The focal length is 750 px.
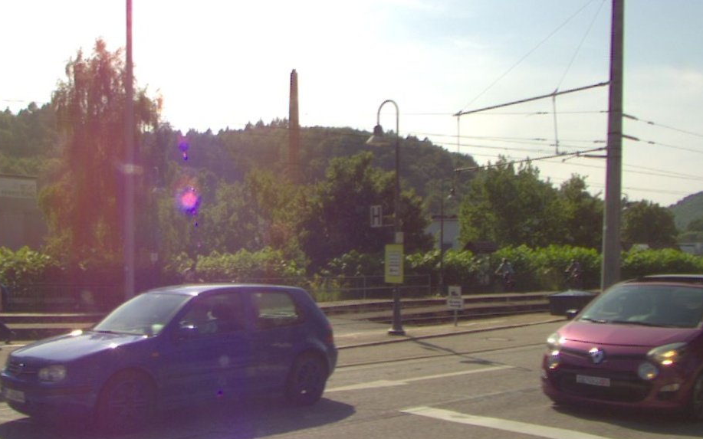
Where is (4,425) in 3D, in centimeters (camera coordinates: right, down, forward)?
(-358, 205, 719)

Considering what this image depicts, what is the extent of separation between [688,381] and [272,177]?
4926 centimetres

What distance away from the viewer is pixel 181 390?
7.50 metres

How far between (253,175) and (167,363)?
48.9 metres

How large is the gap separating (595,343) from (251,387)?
381cm

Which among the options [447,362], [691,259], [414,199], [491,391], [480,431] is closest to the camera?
[480,431]

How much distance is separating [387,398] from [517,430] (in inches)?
84.6

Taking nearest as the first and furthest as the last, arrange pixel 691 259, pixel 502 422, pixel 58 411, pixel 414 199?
1. pixel 58 411
2. pixel 502 422
3. pixel 414 199
4. pixel 691 259

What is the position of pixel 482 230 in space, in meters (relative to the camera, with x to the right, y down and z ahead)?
(10.82, 0.98, 68.26)

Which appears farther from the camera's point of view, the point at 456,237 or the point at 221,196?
the point at 456,237

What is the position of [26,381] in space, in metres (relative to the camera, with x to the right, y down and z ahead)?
(-3.14, 1.50, 6.79)

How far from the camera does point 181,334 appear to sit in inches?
295

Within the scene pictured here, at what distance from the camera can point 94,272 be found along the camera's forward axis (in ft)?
89.6

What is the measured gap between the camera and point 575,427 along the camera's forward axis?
26.7ft

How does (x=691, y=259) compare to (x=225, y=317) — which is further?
(x=691, y=259)

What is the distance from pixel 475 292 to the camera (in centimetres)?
4278

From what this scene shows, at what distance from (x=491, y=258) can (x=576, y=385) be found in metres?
37.0

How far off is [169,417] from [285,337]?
162 cm

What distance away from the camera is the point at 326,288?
3604 centimetres

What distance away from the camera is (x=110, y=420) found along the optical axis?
22.3 feet

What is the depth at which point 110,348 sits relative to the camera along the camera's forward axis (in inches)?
277

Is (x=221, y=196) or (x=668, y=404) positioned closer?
(x=668, y=404)

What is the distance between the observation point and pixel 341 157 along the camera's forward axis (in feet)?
137
